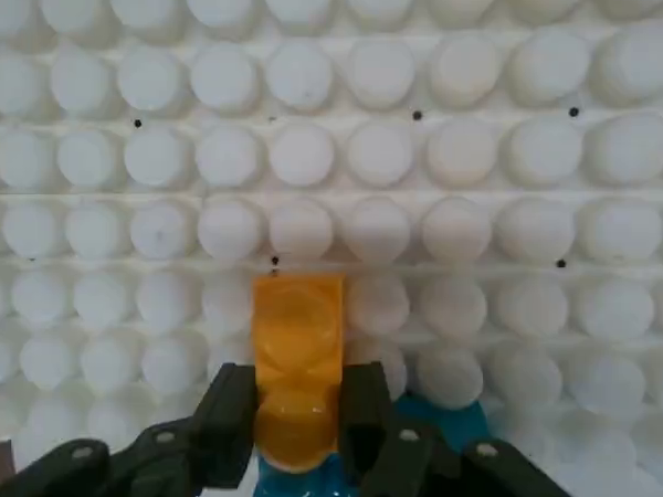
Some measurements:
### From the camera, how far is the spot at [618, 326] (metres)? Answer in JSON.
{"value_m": 0.170}

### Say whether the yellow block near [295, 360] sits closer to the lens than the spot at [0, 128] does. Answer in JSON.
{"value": true}

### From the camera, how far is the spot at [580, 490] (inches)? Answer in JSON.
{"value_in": 7.6}

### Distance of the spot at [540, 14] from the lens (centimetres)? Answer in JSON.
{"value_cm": 15.8}

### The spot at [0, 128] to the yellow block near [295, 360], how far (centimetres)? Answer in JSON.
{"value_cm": 17.6}

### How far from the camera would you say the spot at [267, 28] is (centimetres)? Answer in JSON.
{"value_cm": 17.5}

